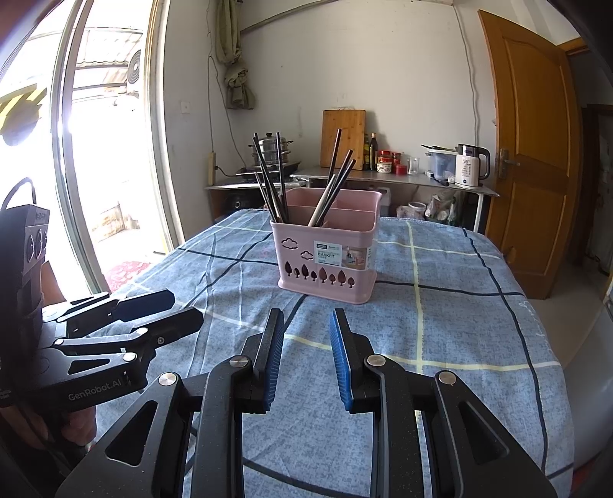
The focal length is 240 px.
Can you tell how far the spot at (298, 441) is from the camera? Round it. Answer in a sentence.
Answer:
The distance between the lens and the spot at (298, 441) is 16cm.
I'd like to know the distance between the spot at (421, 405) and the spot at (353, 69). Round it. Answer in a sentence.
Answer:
The distance from the spot at (421, 405) to the spot at (353, 69) is 186cm.
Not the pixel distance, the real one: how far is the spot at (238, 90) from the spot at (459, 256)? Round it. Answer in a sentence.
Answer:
The distance of the spot at (238, 90) from the spot at (459, 256) is about 188cm.
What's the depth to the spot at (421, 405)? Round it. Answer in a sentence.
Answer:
The spot at (421, 405) has a depth from the camera of 6cm.
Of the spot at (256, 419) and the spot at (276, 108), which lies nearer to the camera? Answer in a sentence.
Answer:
Between the spot at (256, 419) and the spot at (276, 108), the one that comes first in depth is the spot at (256, 419).
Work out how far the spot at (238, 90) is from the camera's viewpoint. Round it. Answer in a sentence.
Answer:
From where the picture was taken, the spot at (238, 90) is about 147cm away.
